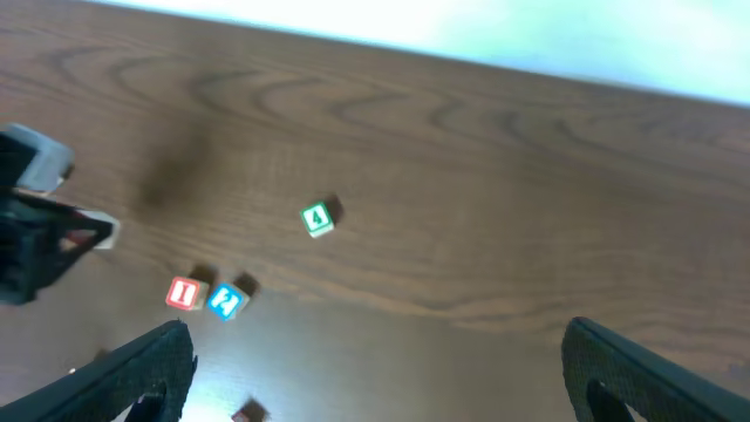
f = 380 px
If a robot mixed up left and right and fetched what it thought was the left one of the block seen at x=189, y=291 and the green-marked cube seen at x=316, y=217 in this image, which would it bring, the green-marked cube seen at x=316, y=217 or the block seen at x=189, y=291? the green-marked cube
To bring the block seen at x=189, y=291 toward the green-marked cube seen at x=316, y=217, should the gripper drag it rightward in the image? yes
